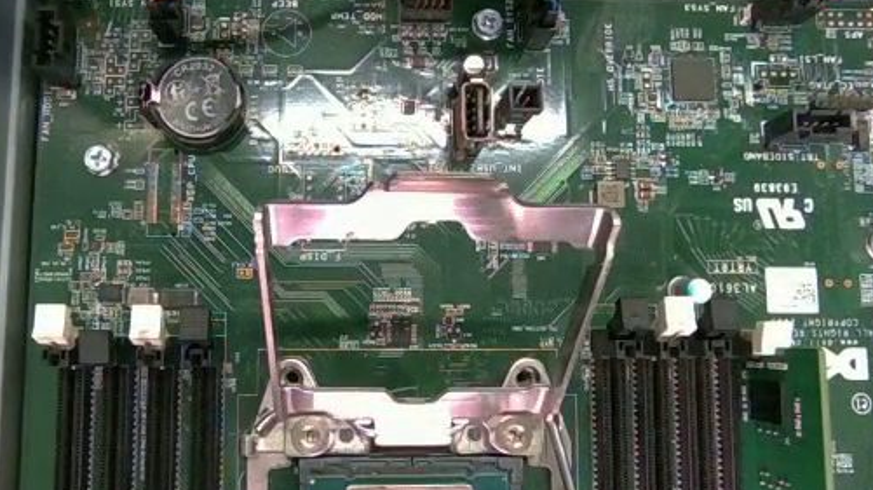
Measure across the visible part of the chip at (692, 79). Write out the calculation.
Physical size ≈ 1.1 cm
Edges: (671, 79), (715, 79)
Size in the image = 715 − 671 = 44 px
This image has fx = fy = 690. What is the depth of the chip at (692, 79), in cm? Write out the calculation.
Distance = focal length × physical size ÷ size in the image = 690 × 1.1 ÷ 44 = 17.3 cm
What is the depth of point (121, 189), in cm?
16.6
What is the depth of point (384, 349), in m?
0.164
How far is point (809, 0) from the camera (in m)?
0.160
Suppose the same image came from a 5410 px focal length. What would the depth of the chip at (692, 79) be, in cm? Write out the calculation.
Distance = focal length × physical size ÷ size in the image = 5410 × 1.1 ÷ 44 = 135.3 cm
